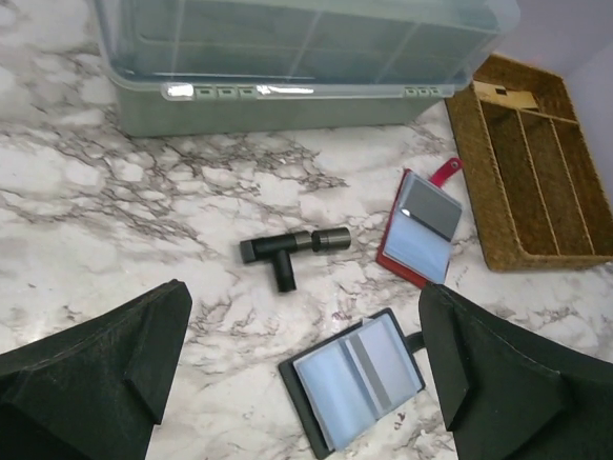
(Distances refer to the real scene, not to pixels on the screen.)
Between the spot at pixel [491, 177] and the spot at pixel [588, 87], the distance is 47.1 cm.
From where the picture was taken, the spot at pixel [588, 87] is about 83.7 cm away.
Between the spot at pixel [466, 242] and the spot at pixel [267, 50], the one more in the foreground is the spot at pixel [267, 50].
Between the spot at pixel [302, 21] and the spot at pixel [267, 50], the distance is 3.8 cm.
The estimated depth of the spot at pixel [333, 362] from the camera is 43.5 cm.
